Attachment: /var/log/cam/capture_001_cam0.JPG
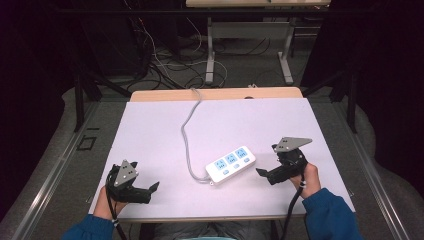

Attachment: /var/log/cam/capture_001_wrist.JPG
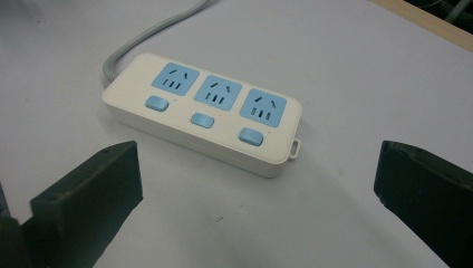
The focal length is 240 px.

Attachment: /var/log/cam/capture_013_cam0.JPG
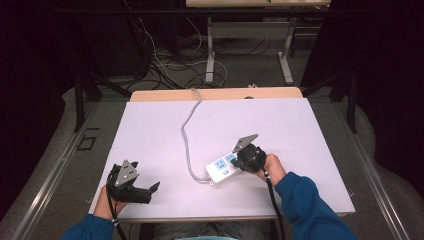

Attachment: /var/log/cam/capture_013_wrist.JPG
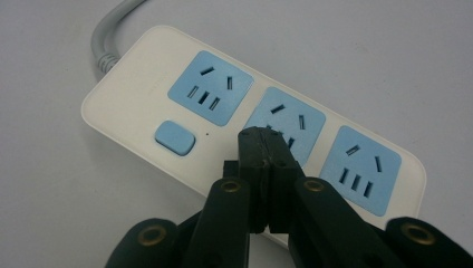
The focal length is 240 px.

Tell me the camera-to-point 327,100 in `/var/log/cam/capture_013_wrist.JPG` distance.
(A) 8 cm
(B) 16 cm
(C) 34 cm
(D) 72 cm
B
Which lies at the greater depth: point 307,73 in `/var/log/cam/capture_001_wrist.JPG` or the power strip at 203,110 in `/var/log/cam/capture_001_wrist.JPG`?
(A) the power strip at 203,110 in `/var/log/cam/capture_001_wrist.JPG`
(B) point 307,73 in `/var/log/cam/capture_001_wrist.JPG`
B
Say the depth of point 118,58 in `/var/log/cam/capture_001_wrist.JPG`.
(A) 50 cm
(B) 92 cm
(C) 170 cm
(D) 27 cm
D
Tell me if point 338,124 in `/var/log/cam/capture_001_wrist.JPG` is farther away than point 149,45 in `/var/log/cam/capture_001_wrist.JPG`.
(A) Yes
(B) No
B
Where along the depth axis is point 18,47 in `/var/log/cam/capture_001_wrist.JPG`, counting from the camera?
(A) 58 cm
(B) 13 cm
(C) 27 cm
C
